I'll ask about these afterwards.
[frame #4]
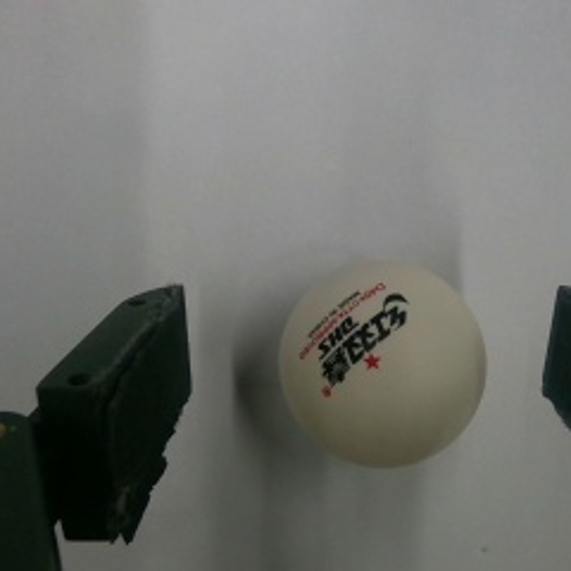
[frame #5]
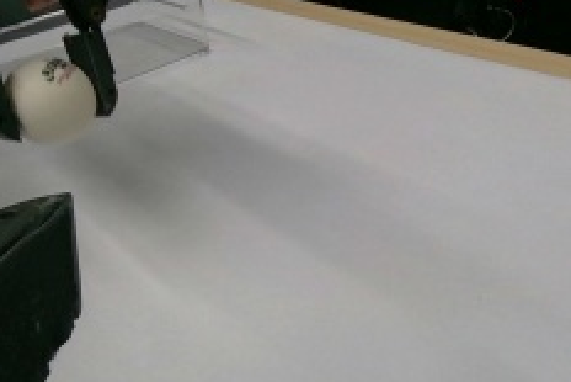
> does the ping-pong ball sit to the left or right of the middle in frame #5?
left
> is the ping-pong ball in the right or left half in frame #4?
right
